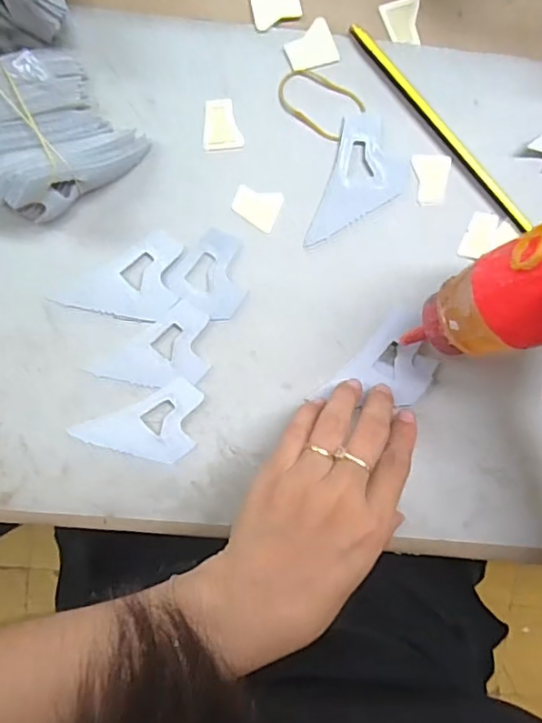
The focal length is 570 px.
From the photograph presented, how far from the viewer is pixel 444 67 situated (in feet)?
1.11

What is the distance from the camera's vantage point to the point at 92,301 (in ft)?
1.14

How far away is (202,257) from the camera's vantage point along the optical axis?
343mm

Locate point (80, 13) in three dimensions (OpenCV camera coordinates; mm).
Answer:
(-109, -200, 325)

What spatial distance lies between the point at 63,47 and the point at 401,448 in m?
0.30

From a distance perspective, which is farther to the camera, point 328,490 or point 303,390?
point 303,390

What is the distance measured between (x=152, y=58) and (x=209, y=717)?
332 millimetres

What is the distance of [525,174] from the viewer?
13.65 inches

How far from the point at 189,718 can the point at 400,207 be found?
0.28 metres

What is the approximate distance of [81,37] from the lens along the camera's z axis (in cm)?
32.6

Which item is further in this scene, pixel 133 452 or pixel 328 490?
pixel 133 452

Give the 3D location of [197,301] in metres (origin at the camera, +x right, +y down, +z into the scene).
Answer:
(-0.044, -0.036, 0.346)

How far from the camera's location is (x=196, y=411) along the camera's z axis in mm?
359

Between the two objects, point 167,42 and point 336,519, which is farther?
point 167,42

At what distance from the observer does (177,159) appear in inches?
13.28

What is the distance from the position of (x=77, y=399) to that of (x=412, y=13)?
30.6cm

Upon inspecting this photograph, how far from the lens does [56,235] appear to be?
0.34 meters

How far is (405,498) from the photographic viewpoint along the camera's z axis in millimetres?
368

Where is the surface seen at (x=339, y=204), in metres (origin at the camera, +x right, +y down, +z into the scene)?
(0.042, -0.095, 0.344)

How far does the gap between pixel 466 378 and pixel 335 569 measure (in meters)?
0.15

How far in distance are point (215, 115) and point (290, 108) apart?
4.4cm
